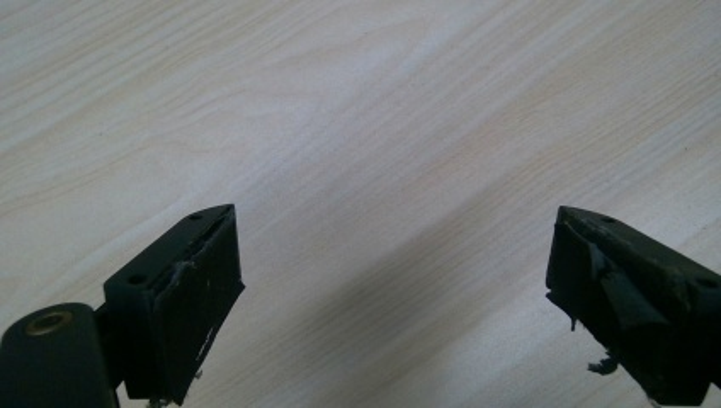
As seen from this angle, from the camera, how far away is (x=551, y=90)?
6.08 inches

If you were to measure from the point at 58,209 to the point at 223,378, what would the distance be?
0.10m

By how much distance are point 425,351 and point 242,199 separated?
0.09 metres

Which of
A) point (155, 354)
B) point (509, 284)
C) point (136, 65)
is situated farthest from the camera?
point (136, 65)

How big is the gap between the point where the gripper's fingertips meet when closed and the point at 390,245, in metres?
0.03

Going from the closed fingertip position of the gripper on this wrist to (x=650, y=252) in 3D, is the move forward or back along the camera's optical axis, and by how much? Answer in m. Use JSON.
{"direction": "back", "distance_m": 0.045}

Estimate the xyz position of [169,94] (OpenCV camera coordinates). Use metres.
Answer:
(-0.083, -0.048, 0.160)

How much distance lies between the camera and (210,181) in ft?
0.50

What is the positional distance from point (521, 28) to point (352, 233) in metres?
0.12

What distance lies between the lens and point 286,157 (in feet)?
0.50

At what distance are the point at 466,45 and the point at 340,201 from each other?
88mm

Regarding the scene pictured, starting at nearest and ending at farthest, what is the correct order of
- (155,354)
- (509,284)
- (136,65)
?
(155,354)
(509,284)
(136,65)

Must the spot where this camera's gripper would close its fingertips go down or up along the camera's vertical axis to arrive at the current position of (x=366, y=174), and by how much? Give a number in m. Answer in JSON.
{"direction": "up", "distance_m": 0.020}

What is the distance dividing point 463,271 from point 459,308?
1.4 centimetres

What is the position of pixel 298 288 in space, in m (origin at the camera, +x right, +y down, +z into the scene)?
(-0.024, 0.032, 0.142)

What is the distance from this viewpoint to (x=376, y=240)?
5.69 inches

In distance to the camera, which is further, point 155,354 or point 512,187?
point 512,187

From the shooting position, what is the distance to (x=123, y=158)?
0.15m

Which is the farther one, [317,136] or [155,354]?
[317,136]

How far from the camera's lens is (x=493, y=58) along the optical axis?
158 mm

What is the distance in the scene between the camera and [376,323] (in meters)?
0.14

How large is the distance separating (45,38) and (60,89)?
0.03 metres

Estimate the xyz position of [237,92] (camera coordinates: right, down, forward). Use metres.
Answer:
(-0.053, -0.048, 0.159)

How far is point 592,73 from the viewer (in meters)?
0.15

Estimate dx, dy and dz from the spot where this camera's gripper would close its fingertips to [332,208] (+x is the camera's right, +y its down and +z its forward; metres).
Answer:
(-0.021, -0.006, 0.034)

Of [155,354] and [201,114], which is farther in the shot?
[201,114]

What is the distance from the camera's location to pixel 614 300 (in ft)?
0.23
